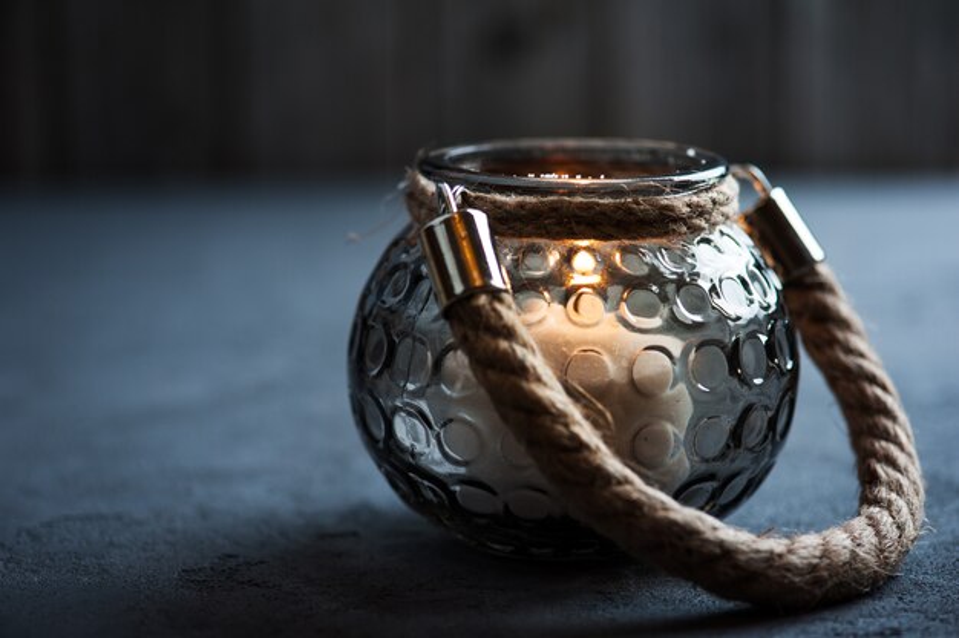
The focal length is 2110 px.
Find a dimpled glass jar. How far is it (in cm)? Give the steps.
Position in the image: (598, 338)
Edge pixels: (353, 408), (782, 301)
Size in pixels = √((782 - 353)² + (408 - 301)²) = 442 px
Physical size ≈ 12.4 cm
Distance from the camera = focal length · physical size / size in pixels = 2110 · 12.4 / 442 = 59.2 cm
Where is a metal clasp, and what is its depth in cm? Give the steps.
Position in the image: (460, 250)
Edge pixels: (441, 183), (472, 293)
Size in pixels = √((472 - 441)² + (293 - 183)²) = 114 px
Physical size ≈ 3.1 cm
Distance from the camera = focal length · physical size / size in pixels = 2110 · 3.1 / 114 = 57.4 cm
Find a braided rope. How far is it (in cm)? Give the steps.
Position in the image: (690, 526)
Edge pixels: (478, 379), (919, 517)
Size in pixels = √((919 - 478)² + (517 - 379)²) = 462 px
Physical size ≈ 12.3 cm
Distance from the camera = focal length · physical size / size in pixels = 2110 · 12.3 / 462 = 56.2 cm
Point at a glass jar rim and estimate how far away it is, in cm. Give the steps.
Position in the image: (576, 154)
Edge pixels: (417, 163), (726, 169)
Size in pixels = √((726 - 417)² + (169 - 163)²) = 309 px
Physical size ≈ 9.7 cm
Distance from the camera = focal length · physical size / size in pixels = 2110 · 9.7 / 309 = 66.2 cm
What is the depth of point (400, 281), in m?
0.61
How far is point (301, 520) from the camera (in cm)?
67.8
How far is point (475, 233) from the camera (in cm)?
56.5
